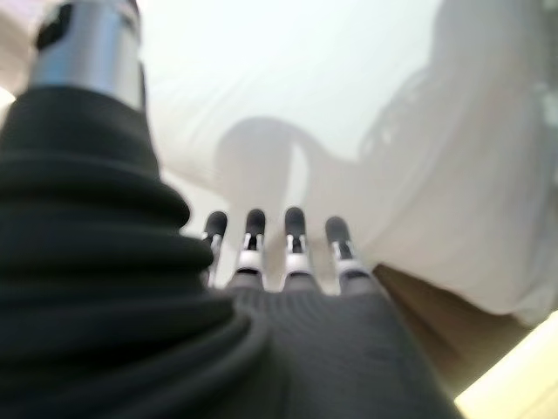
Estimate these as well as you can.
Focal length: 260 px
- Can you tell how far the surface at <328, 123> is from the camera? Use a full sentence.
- The camera is separated from the surface at <328, 123> by 24.9 centimeters.
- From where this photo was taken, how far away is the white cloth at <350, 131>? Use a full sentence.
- The distance from the camera to the white cloth at <350, 131> is 23.9 centimeters.
